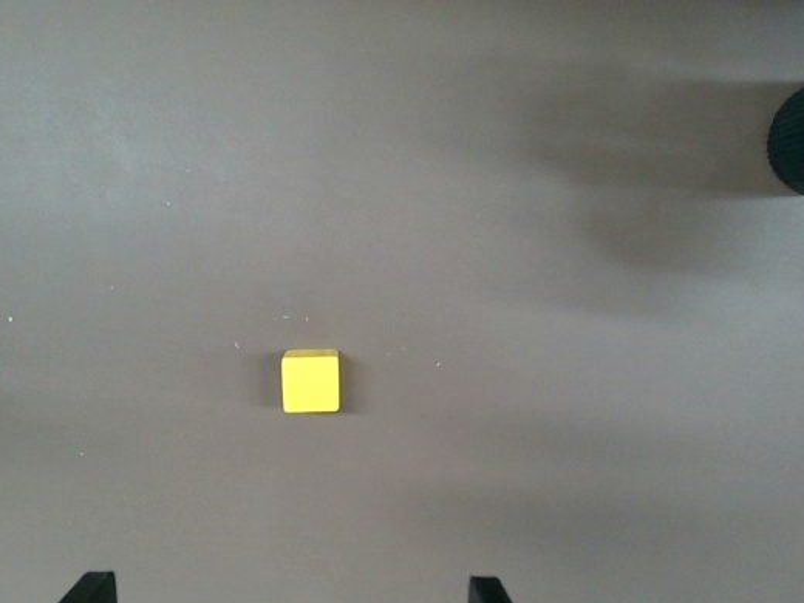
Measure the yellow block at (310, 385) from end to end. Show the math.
Real span ≈ 5.5 cm
Edge pixels: (310, 350), (310, 412)
Apparent span = 412 - 350 = 62 px
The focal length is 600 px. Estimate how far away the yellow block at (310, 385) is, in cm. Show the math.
Distance from the camera = focal length × real span / apparent span = 600 × 5.5 / 62 = 53.2 cm
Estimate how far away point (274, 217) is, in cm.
54.6
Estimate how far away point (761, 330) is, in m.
0.551
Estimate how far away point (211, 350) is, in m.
0.569
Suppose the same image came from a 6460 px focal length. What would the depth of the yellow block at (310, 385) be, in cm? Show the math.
Distance from the camera = focal length × real span / apparent span = 6460 × 5.5 / 62 = 573.1 cm
